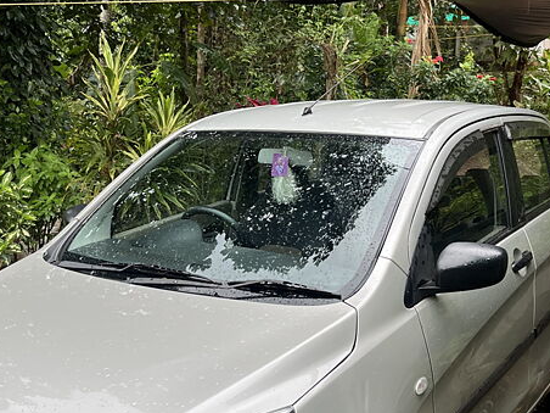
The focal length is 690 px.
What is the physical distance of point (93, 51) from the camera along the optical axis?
23.7 ft

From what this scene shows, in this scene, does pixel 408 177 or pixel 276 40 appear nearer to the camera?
pixel 408 177

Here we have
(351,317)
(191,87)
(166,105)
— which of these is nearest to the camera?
(351,317)

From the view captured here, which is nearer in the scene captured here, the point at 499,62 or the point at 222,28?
the point at 222,28

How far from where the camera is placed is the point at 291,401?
1864 millimetres

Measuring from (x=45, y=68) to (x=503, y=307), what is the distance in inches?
180

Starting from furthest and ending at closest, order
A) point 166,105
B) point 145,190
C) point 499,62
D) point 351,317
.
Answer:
point 499,62
point 166,105
point 145,190
point 351,317

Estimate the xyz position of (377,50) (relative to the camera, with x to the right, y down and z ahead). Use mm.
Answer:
(1452, -2202, 9821)

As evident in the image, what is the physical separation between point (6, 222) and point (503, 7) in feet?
15.4

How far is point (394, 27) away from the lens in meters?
14.0

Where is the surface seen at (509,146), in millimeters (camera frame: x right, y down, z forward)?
(1143, -291, 3415)

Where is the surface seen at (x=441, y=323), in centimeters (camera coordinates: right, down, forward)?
(58, 41, 245)

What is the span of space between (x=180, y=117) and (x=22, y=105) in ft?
4.47

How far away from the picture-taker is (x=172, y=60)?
7.96m

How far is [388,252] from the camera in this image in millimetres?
2384

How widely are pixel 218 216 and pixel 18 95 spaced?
3546 mm

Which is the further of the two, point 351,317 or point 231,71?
point 231,71

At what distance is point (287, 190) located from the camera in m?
2.84

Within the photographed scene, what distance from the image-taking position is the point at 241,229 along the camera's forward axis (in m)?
2.77

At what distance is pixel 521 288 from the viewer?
303cm

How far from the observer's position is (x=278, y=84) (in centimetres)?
846

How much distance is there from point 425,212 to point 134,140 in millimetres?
3673

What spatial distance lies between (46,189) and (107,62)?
1171 mm
